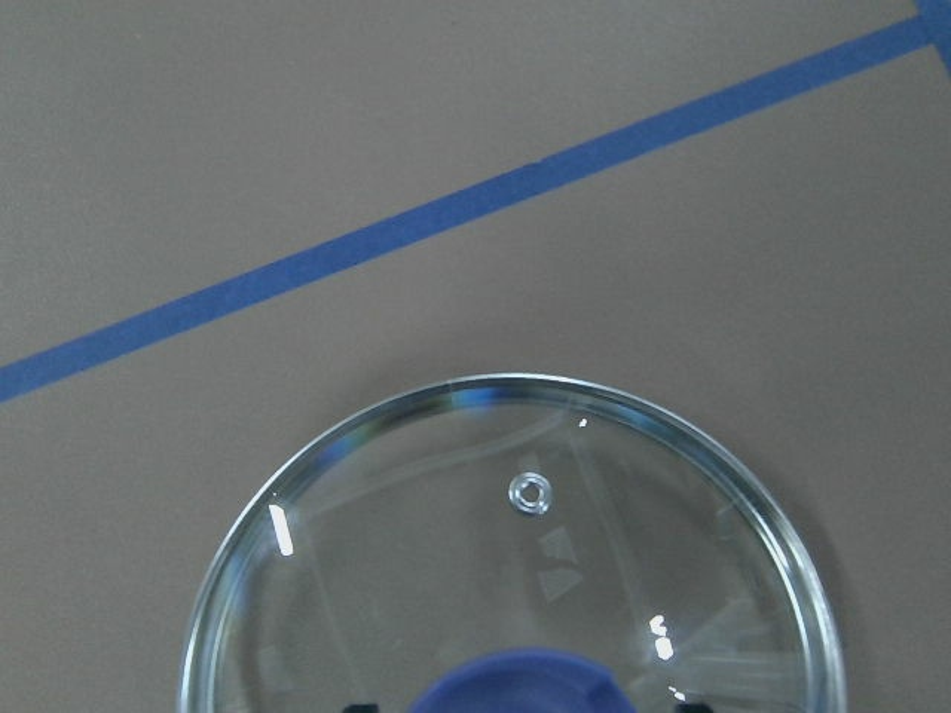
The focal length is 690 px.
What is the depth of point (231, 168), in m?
0.214
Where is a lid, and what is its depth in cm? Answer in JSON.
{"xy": [516, 542], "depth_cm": 19.9}
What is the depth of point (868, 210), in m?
0.209
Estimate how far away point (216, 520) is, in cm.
20.5
